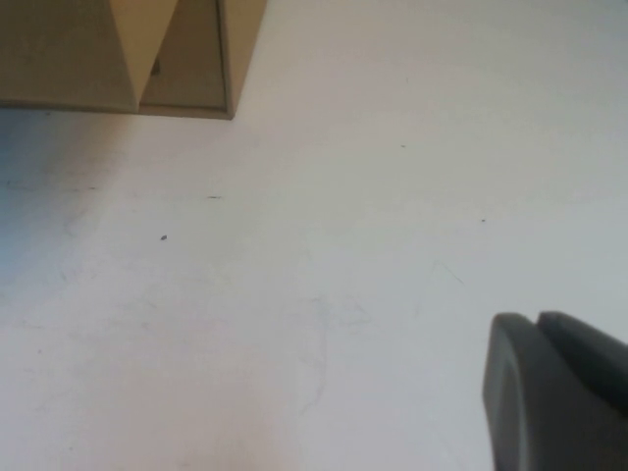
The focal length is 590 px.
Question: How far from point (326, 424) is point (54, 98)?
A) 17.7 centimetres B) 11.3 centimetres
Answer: A

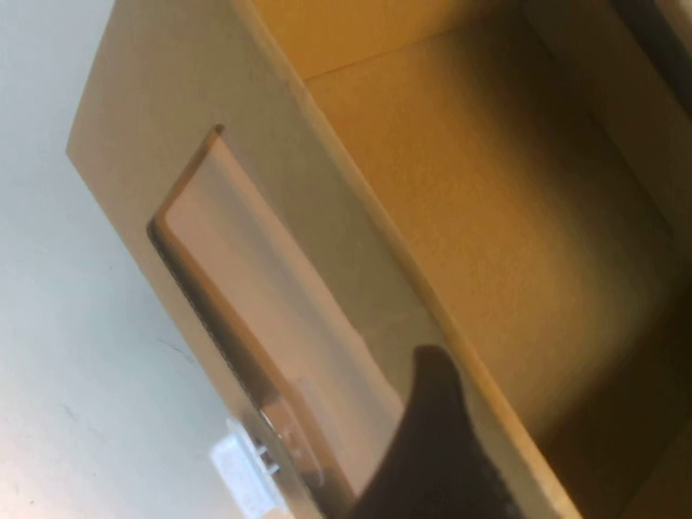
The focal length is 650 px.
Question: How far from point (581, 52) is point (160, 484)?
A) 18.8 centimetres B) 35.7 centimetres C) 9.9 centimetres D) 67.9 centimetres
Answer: B

